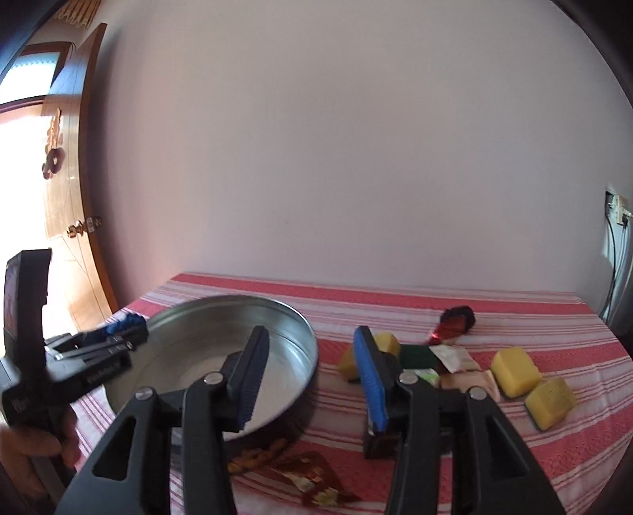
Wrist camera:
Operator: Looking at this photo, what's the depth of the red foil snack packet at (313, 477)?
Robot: 0.156m
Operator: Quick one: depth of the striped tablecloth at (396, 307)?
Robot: 0.430m
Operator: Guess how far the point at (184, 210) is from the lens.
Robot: 0.551m
